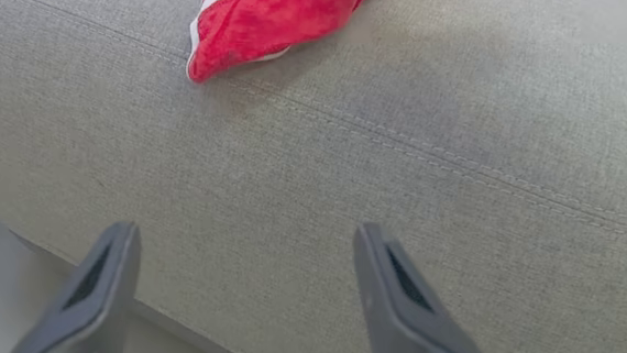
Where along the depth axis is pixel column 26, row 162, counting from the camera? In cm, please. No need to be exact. 38 cm.
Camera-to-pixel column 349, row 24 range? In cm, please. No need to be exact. Roughly 34 cm from the viewpoint.
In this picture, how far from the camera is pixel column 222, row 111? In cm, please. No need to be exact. About 32 cm.
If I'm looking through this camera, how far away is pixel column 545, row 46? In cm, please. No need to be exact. It's about 37 cm away.
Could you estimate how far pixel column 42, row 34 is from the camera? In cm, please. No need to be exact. Somewhere near 34 cm.
